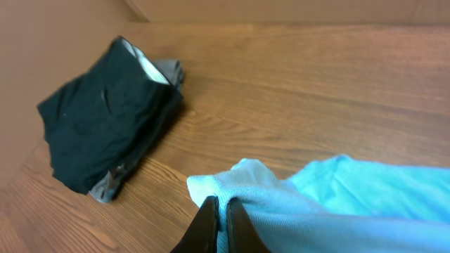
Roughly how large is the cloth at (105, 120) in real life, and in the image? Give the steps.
True span: about 26.5 cm
Opposite edges: (52, 166), (161, 73)
Span in the image = sqrt((161 - 52)^2 + (166 - 73)^2) = 143 px
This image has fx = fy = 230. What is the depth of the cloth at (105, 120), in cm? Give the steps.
Depth = focal length * true span / span in the image = 230 * 26.5 / 143 = 42.6 cm
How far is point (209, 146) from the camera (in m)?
0.422
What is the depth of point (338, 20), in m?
0.429
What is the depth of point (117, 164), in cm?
39.8
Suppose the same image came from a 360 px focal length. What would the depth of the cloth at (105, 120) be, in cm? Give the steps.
Depth = focal length * true span / span in the image = 360 * 26.5 / 143 = 66.7 cm
